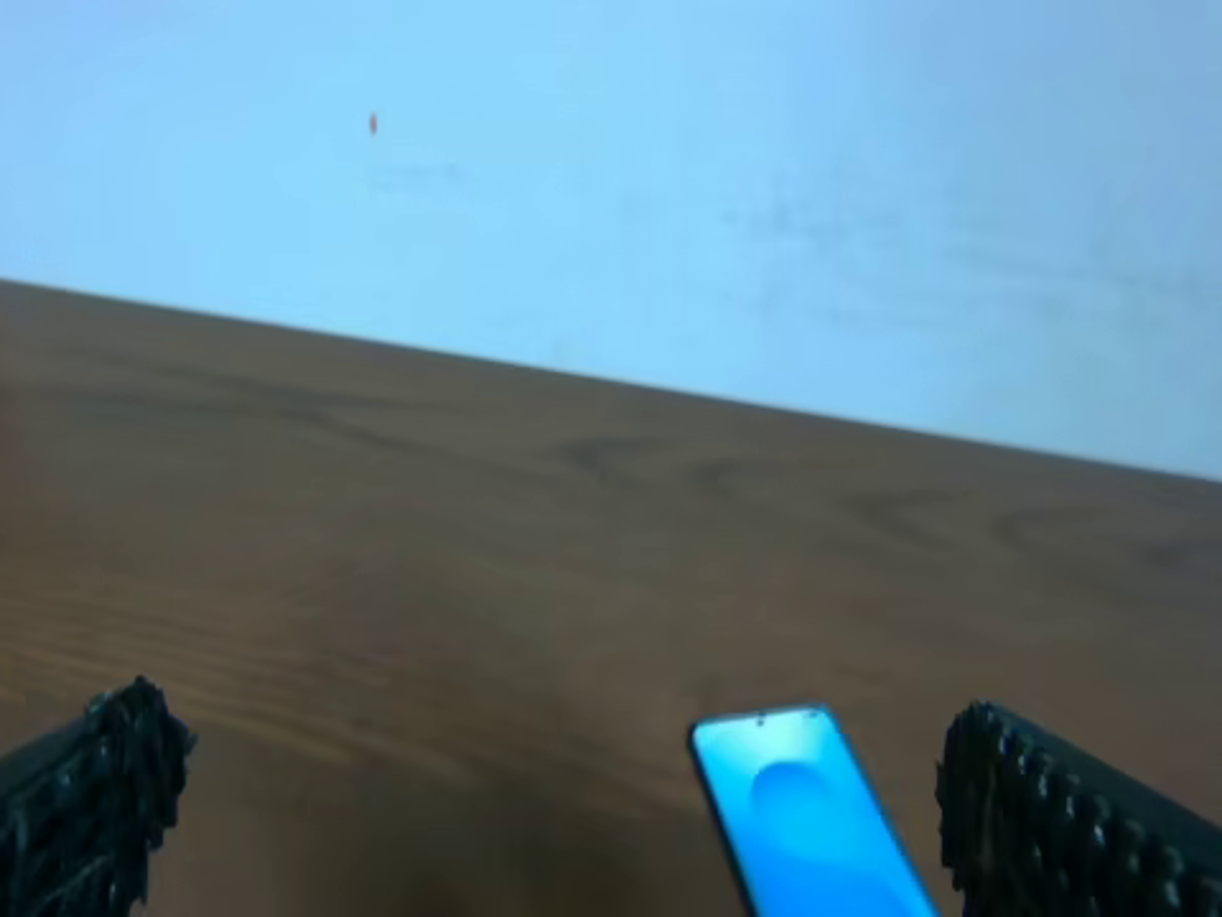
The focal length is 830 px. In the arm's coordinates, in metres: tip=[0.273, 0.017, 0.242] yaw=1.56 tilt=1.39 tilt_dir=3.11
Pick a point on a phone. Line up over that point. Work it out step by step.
Phone: pixel (818, 857)
Spot straight below the gripper: below the image
Gap right in the image ≈ 0.137 m
Gap up in the image ≈ 0.124 m
Image right, in the arm's axes = (cos(yaw), sin(yaw)) = (cos(1.56), sin(1.56)) = (0.011, 1.000)
Image up, in the arm's axes = (-sin(yaw), cos(yaw)) = (-1.000, 0.011)
Move = gap right · image right + gap up · image up = 0.137 · (0.011, 1.000) + 0.124 · (-1.000, 0.011) = (-0.122, 0.138) m
Goal = tip + move = (0.273, 0.017) + (-0.122, 0.138) = (0.151, 0.155) m
Distance to move = √((-0.122)² + 0.138²) = 0.184 m
Lined up already (within 0.02 m)? 0.184 ≥ 0.02, so no
